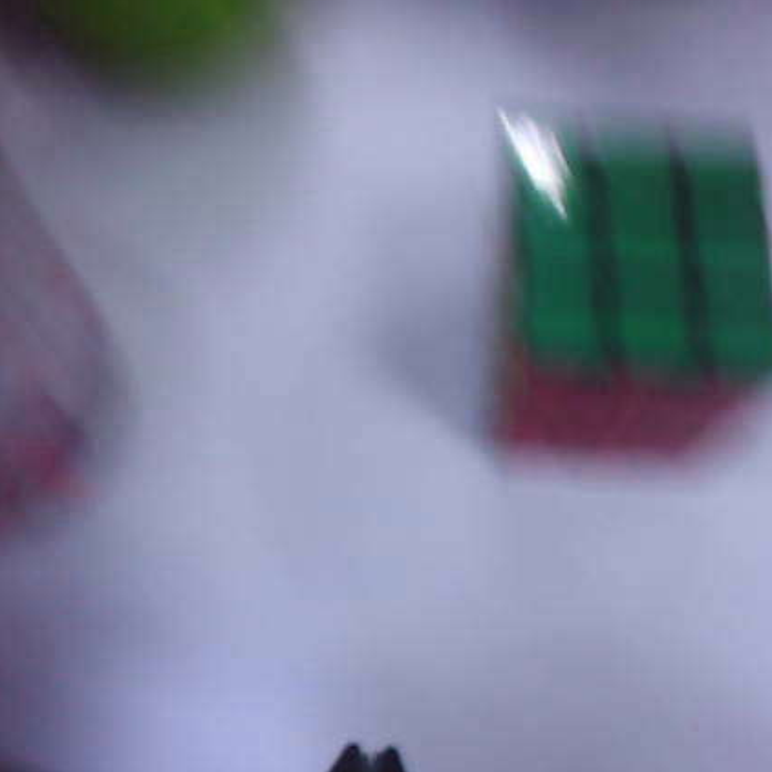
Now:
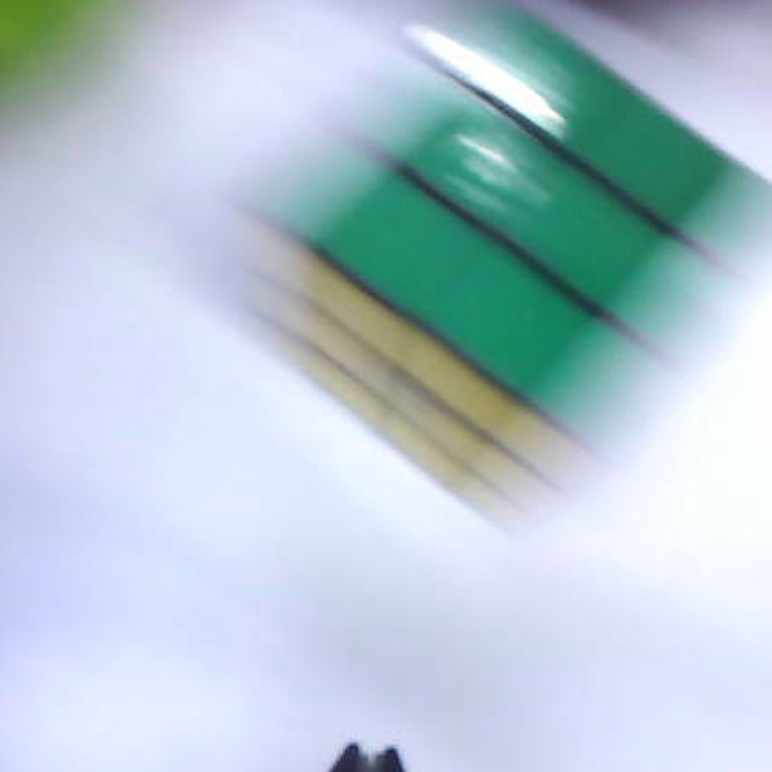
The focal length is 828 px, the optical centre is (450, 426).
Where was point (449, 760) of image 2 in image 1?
[607, 494]
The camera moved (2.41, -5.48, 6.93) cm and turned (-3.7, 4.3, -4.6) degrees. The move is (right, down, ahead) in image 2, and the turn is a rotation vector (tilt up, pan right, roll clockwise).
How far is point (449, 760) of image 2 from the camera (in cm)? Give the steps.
Same point in image 1: (607, 494)
Lens distortion: small
Corrected for the turn = (607, 494) rotated by (3.7, -4.3, 4.6) degrees = (539, 450)
Parallax in y = 450 − 760 = -310 px
Pixels from centre = 450 − 426 = 24 px
Depth = (focal length × move down − pixels from centre × move ahead) ÷ parallax = (828 × (-5.48) − 24 × 6.93) ÷ (-310) = (-4537.44 − 166.32) ÷ (-310) = -4703.76 ÷ (-310) = 15.2 cm
